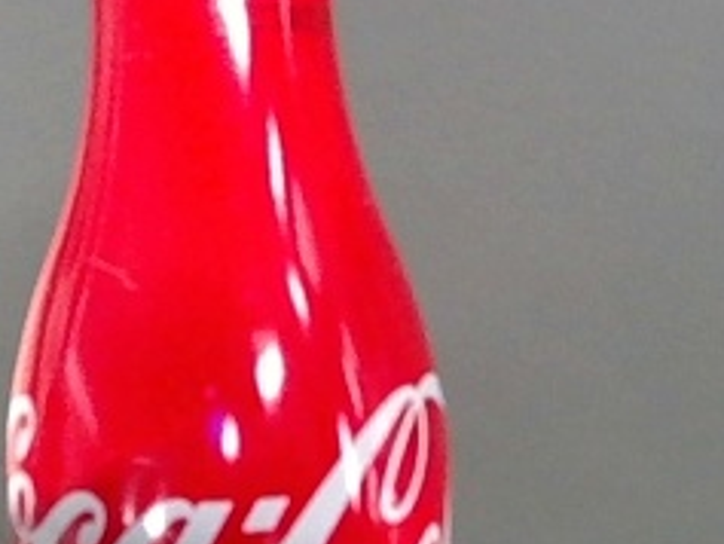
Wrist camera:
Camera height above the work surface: 50.3 centimeters
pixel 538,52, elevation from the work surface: 0.0 centimeters
